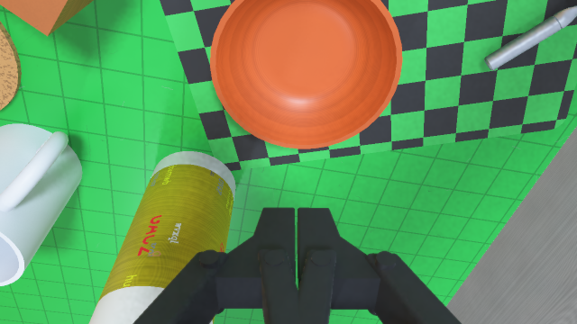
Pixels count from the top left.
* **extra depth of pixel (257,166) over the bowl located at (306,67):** 5.1 centimeters.
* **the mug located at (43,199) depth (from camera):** 25.7 centimeters.
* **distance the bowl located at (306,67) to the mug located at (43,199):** 18.0 centimeters.
